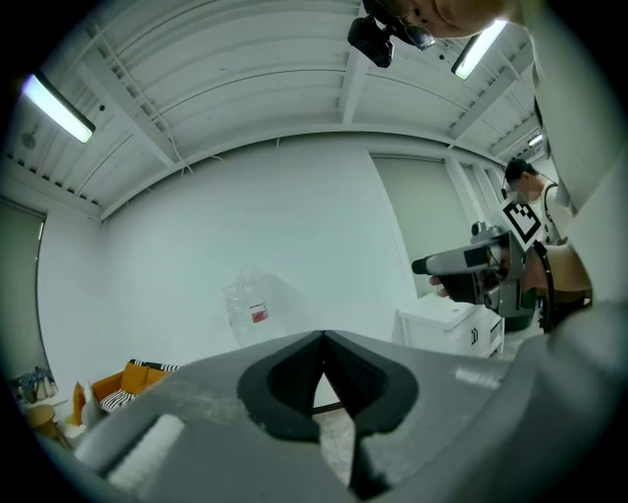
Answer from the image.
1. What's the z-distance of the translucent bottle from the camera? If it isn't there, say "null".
around 0.82 m
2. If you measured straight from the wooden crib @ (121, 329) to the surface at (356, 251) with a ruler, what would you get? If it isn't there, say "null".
null
